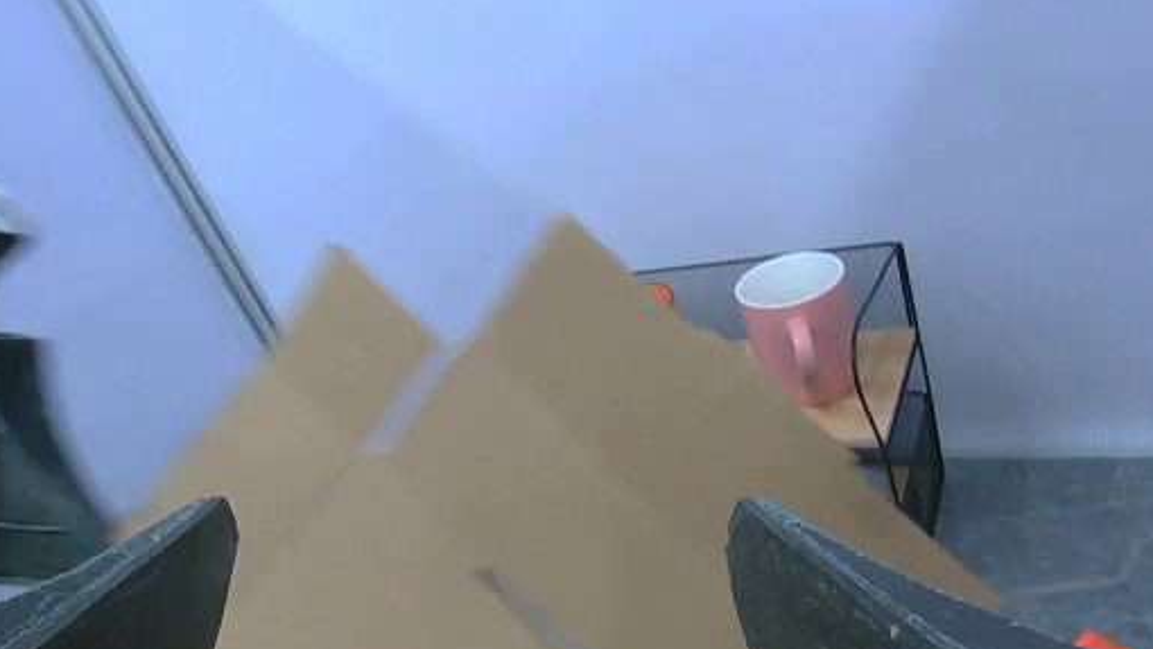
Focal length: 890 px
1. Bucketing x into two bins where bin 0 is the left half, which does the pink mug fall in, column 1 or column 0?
column 1
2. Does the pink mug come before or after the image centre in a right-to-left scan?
before
